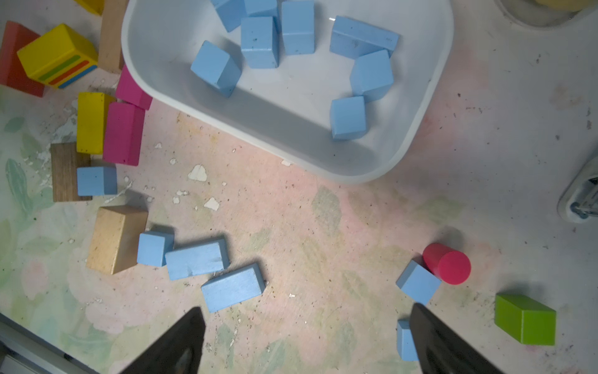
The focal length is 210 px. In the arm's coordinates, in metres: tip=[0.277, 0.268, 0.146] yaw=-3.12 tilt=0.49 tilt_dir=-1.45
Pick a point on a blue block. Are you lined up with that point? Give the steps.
Blue block: at (237, 286)
Going straight down, the gripper lands at: (309, 246)
Error right in the image ~ -0.076 m
Error up in the image ~ -0.037 m
Image right, in the arm's axes = (cos(yaw), sin(yaw)) = (cos(-3.12), sin(-3.12)) = (-1.000, -0.022)
Image up, in the arm's axes = (-sin(yaw), cos(yaw)) = (0.022, -1.000)
Move = error right * image right + error up * image up = -0.076 * (-1.000, -0.022) + (-0.037) * (0.022, -1.000) = (0.075, 0.039) m
Goal = tip + move = (0.277, 0.268) + (0.075, 0.039) = (0.352, 0.307) m
Distance to move = sqrt(0.075**2 + 0.039**2) = 0.085 m
Lined up (within 0.02 m)? 0.085 >= 0.02, so no
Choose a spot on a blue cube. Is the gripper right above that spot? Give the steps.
Blue cube: at (215, 66)
Going straight down, the gripper lands at: (309, 246)
Error right in the image ~ -0.090 m
Error up in the image ~ 0.165 m
Image right, in the arm's axes = (cos(yaw), sin(yaw)) = (cos(-3.12), sin(-3.12)) = (-1.000, -0.022)
Image up, in the arm's axes = (-sin(yaw), cos(yaw)) = (0.022, -1.000)
Move = error right * image right + error up * image up = -0.090 * (-1.000, -0.022) + 0.165 * (0.022, -1.000) = (0.094, -0.163) m
Goal = tip + move = (0.277, 0.268) + (0.094, -0.163) = (0.371, 0.105) m
Distance to move = sqrt(0.094**2 + (-0.163)**2) = 0.188 m
Lined up (within 0.02 m)? 0.188 >= 0.02, so no
